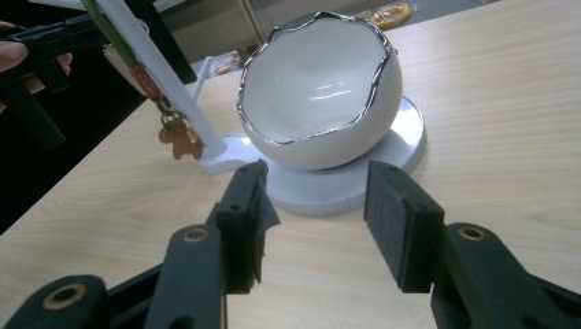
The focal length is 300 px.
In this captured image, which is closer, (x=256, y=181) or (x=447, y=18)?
(x=256, y=181)

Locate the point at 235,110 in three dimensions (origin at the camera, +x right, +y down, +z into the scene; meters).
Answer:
(-0.082, -0.084, 0.453)

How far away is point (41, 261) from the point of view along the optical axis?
359 millimetres

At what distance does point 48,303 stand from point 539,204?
9.31 inches

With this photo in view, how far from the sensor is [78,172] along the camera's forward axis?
1.746 feet

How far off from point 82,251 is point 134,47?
23.9 centimetres

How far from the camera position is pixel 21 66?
254 mm

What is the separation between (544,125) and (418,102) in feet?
0.343

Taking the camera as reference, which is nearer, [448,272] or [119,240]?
[448,272]

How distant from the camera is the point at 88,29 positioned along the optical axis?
282mm

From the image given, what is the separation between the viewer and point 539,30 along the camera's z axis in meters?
0.307

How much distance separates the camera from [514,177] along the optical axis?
0.201m

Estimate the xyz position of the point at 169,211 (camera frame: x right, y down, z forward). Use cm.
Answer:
(-13.3, 5.1, 33.0)

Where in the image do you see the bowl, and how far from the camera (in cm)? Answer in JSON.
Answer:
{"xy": [322, 88], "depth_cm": 28.2}

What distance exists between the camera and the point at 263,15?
160.3 cm

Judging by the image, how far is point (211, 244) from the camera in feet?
0.216

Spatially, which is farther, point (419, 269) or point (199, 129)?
point (199, 129)

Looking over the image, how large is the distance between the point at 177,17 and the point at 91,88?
3.065ft

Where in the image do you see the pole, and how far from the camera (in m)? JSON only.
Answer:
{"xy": [165, 76], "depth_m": 0.289}

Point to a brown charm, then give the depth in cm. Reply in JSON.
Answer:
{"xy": [180, 143], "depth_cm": 33.3}
